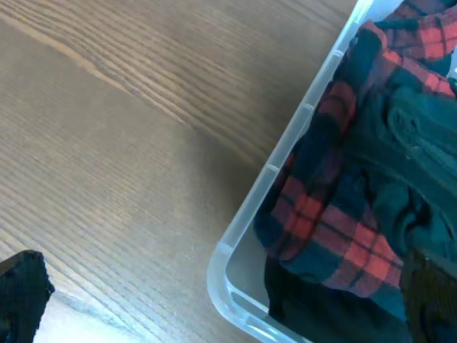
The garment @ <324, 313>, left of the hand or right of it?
For the garment @ <324, 313>, it's right.

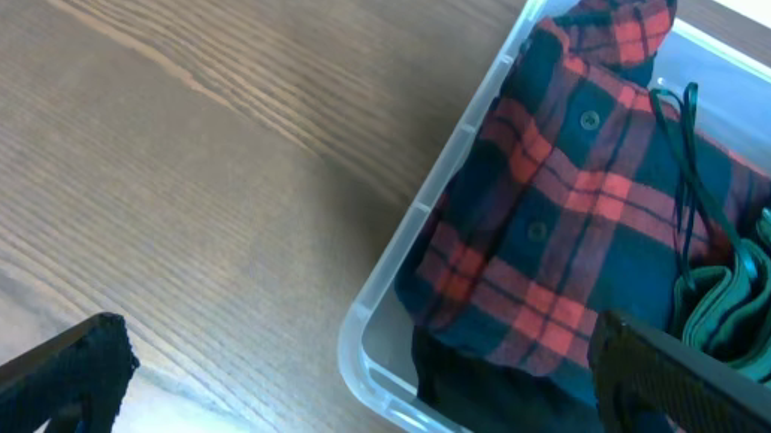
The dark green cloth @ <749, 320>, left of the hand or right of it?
For the dark green cloth @ <749, 320>, it's right.

